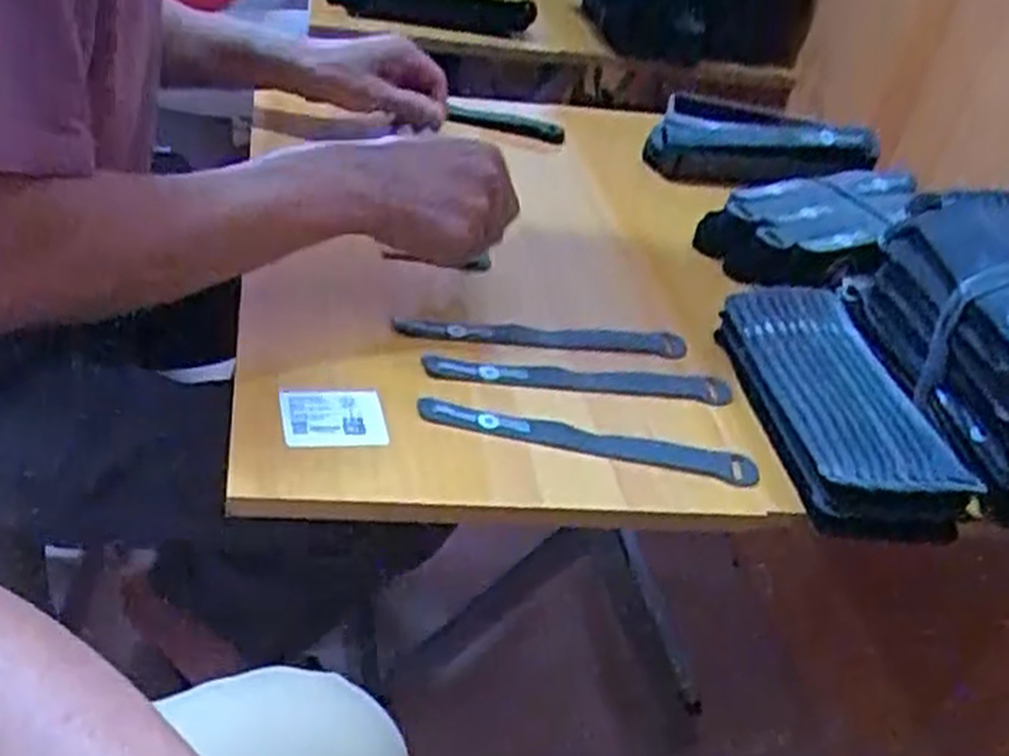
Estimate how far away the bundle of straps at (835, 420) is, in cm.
59.8
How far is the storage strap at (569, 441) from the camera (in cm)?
56.4
